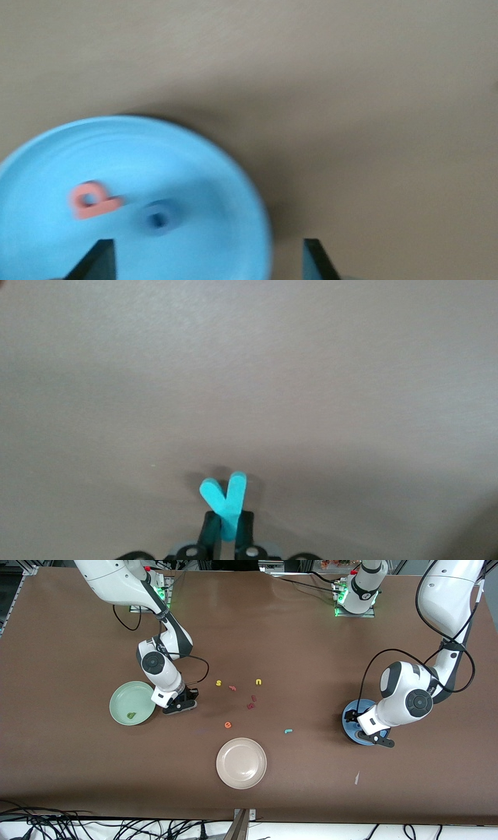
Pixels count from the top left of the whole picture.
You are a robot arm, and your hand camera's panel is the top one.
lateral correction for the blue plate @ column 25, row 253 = Left.
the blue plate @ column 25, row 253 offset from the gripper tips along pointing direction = 6.1 centimetres.
